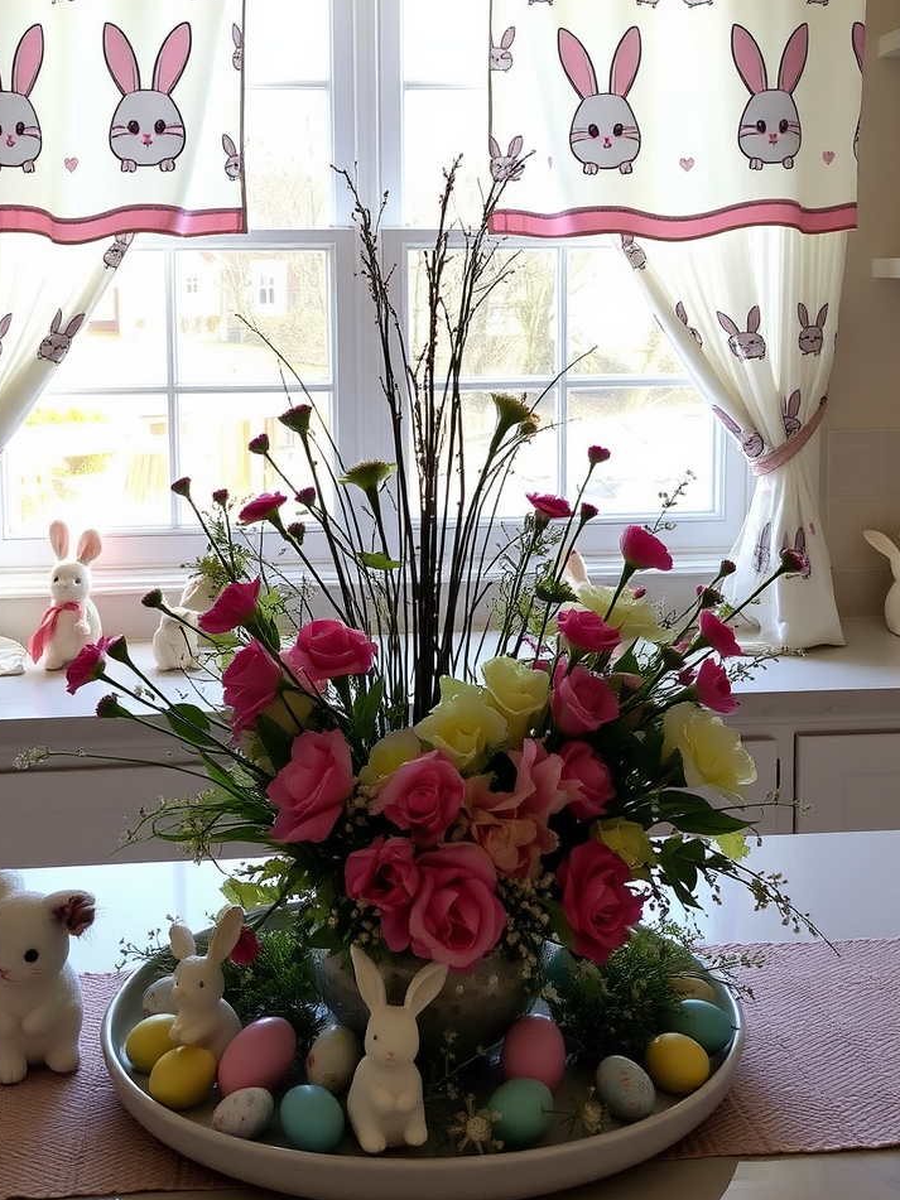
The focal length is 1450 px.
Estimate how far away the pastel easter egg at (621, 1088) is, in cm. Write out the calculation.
Edges: (625, 1056), (625, 1121)
True size ≈ 4.6 cm
Apparent size = 1121 - 1056 = 65 px
Distance = focal length × true size / apparent size = 1450 × 4.6 / 65 = 102.6 cm
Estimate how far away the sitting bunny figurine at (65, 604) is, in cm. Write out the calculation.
Edges: (84, 531), (60, 668)
True size ≈ 25.5 cm
Apparent size = √((84 - 60)² + (668 - 531)²) = 139 px
Distance = focal length × true size / apparent size = 1450 × 25.5 / 139 = 266.0 cm
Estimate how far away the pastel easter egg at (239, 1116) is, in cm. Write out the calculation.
Edges: (212, 1112), (273, 1112)
True size ≈ 4.3 cm
Apparent size = 273 - 212 = 61 px
Distance = focal length × true size / apparent size = 1450 × 4.3 / 61 = 102.2 cm
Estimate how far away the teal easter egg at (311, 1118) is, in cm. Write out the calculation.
Edges: (311, 1083), (311, 1151)
True size ≈ 4.7 cm
Apparent size = 1151 - 1083 = 68 px
Distance = focal length × true size / apparent size = 1450 × 4.7 / 68 = 100.2 cm
